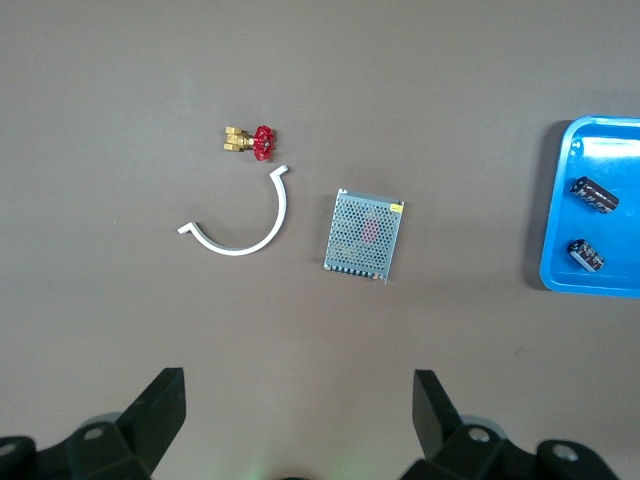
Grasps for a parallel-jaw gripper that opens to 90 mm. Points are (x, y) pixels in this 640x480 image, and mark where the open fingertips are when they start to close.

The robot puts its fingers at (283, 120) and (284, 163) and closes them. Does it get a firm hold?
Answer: No

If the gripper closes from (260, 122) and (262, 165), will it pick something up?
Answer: Yes

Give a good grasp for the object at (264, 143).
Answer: [[251, 142], [279, 146]]

